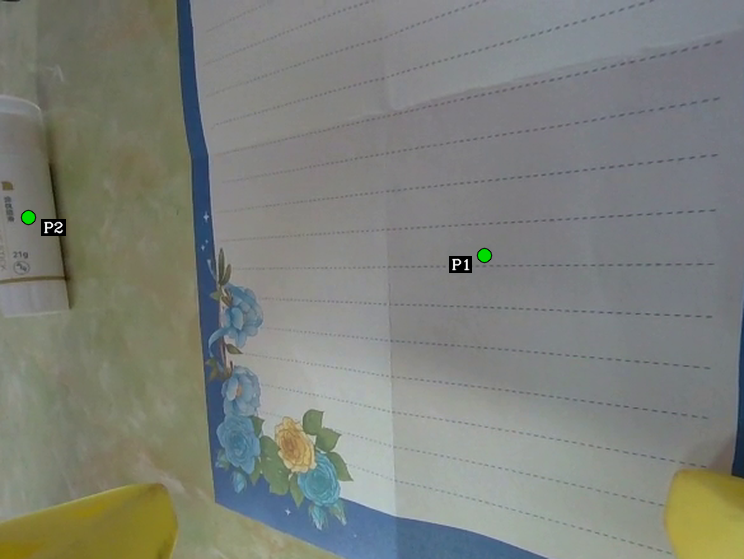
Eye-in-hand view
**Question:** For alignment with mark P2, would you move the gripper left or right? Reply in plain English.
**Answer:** Relative to my fingers, mark P2 is on my left.

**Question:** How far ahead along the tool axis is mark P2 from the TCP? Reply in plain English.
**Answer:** The approach-axis offset between the TCP and mark P2 is 0.147 m.

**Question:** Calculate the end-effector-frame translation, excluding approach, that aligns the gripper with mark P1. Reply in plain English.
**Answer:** The planar move that aligns the end effector with mark P1 is 0.015 m to the right and 0.036 m up.

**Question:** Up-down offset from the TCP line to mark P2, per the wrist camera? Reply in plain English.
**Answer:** In the eye-in-hand camera, the up/down gap between the gripper's aim and mark P2 is 0.016 m up.

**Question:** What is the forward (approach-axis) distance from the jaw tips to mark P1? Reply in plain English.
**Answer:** In the gripper's forward direction, the gap from the tips to mark P1 measures 0.037 m.

